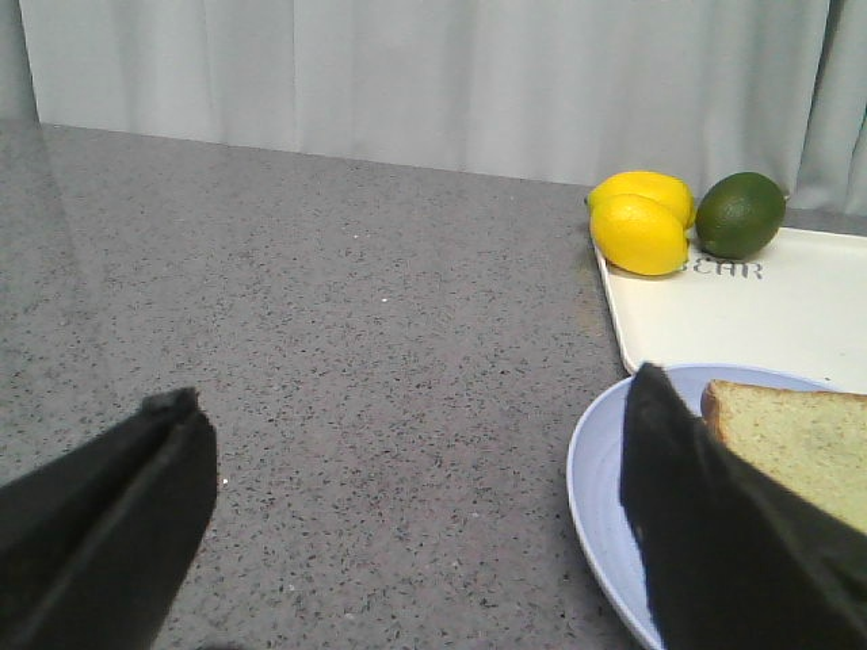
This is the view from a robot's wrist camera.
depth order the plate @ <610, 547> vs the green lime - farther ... green lime
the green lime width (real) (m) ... 0.06
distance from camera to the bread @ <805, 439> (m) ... 0.30
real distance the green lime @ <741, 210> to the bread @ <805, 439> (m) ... 0.29
